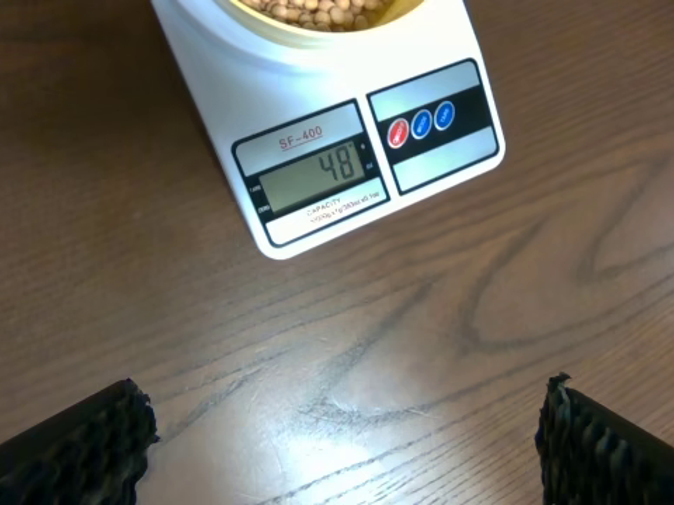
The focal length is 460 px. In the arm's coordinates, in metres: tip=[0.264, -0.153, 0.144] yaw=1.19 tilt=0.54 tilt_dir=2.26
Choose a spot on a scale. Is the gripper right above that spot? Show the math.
Scale: at (350, 117)
Going straight down, the gripper lands at: (268, 319)
Error right in the image ≈ 0.038 m
Error up in the image ≈ 0.104 m
Image right, in the arm's axes = (cos(yaw), sin(yaw)) = (cos(1.19), sin(1.19)) = (0.372, 0.928)
Image up, in the arm's axes = (-sin(yaw), cos(yaw)) = (-0.928, 0.372)
Move = error right · image right + error up · image up = 0.038 · (0.372, 0.928) + 0.104 · (-0.928, 0.372) = (-0.082, 0.074) m
Target = tip + move = (0.264, -0.153) + (-0.082, 0.074) = (0.182, -0.079) m
Length of the move = √((-0.082)² + 0.074²) = 0.110 m
Lined up (within 0.02 m)? 0.110 ≥ 0.02, so no
